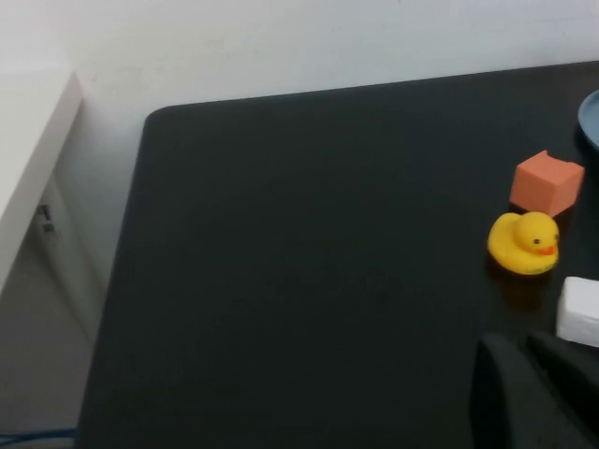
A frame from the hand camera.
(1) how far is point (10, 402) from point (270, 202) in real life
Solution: 696 millimeters or so.
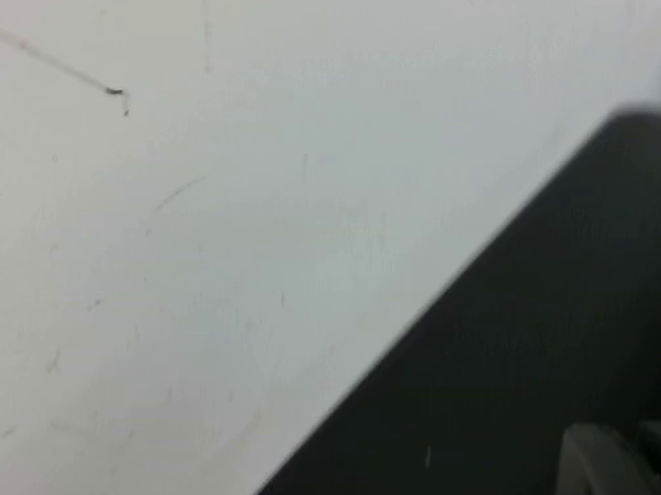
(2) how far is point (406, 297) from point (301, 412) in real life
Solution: 90 millimeters or so.
